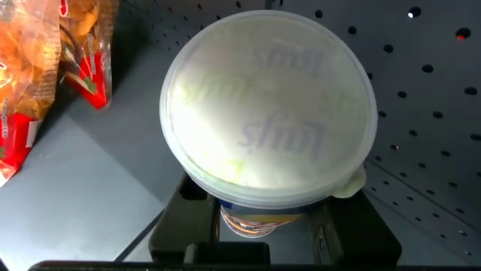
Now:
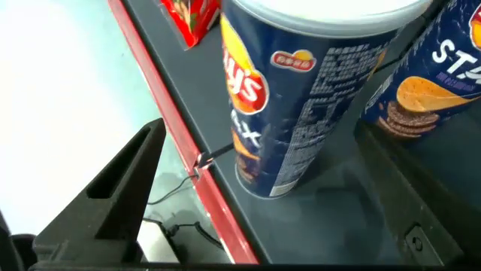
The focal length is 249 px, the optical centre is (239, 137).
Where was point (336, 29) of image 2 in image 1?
moved
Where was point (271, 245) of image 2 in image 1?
out of view
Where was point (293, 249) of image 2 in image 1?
out of view
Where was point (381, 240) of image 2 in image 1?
out of view
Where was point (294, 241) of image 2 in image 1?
out of view
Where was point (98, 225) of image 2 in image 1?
on the gripper
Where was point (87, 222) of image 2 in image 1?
on the gripper
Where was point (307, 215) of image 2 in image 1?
out of view
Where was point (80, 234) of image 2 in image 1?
on the gripper
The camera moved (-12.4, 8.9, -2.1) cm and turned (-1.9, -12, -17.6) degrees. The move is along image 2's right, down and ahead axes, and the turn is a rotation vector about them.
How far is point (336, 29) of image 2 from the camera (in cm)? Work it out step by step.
Same point in image 1: it moved, so can't triangulate
Depth ≈ 6.7 cm
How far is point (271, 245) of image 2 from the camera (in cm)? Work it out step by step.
Same point in image 1: out of view, so can't triangulate
Depth ≈ 23.0 cm
